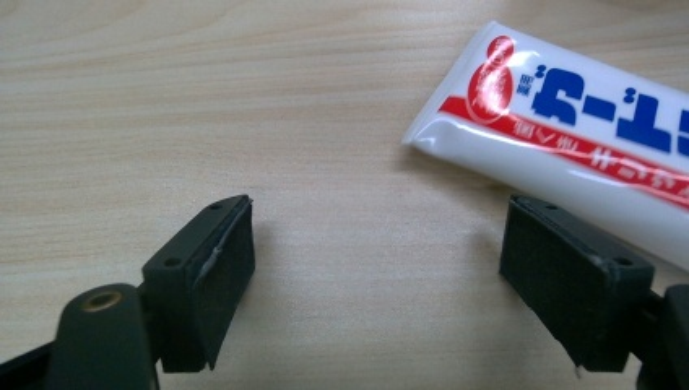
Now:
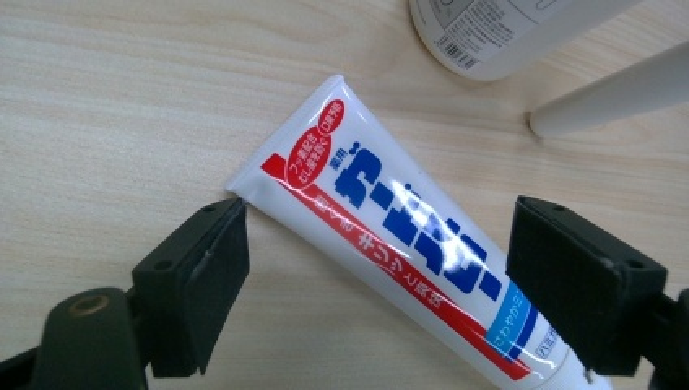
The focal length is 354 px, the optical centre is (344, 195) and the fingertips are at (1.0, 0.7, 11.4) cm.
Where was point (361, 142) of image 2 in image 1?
[546, 64]
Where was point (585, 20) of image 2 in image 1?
out of view
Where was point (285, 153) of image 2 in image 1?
[461, 93]
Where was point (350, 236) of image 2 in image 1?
[576, 156]
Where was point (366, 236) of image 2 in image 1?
[600, 150]
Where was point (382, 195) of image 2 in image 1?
[599, 108]
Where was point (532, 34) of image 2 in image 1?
out of view
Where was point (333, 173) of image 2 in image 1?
[525, 99]
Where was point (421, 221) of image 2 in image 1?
[672, 123]
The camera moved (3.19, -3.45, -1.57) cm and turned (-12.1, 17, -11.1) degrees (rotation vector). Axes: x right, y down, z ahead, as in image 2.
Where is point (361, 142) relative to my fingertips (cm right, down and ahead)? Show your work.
In image 1: (546, 64)
Lens distortion: small
Without the rotation = (546, 64) rotated by (12.1, -17, 11.1) degrees = (462, 26)
Parallax in y = 26 − 142 = -116 px
Pixels from centre = 26 − 195 = -169 px
Depth = (focal length × move down − pixels from centre × move ahead) / parallax = (354 × (-3.45) − (-169) × (-1.57)) / (-116) = (-1221.3 − 265.33) / (-116) = -1486.63 / (-116) = 12.8 cm
Right of the camera = (x − centre x) × depth / focal length = (361 − 344) × 12.8 / 354 = 0.6 cm
Down from the camera = (y − centre y) × depth / focal length = (142 − 195) × 12.8 / 354 = -1.9 cm
Offset = (right, down, depth) − fingertips = (0.6, -1.9, 12.8) − (1.0, 0.7, 11.4) = (-0.4, -2.6, 1.4) cm
Between the fingers? no
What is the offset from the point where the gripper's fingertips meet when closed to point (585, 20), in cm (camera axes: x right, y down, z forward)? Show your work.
In image 1: out of view, so can't triangulate
Estimated depth ≈ 12.6 cm
Right of the camera = (x − centre x) × depth / focal length = (585 − 344) × 12.6 / 354 = 8.6 cm
Down from the camera = (y − centre y) × depth / focal length = (20 − 195) × 12.6 / 354 = -6.2 cm
Offset = (right, down, depth) − fingertips = (8.6, -6.2, 12.6) − (1.0, 0.7, 11.4) = (7.6, -6.9, 1.2) cm
Between the fingers? no
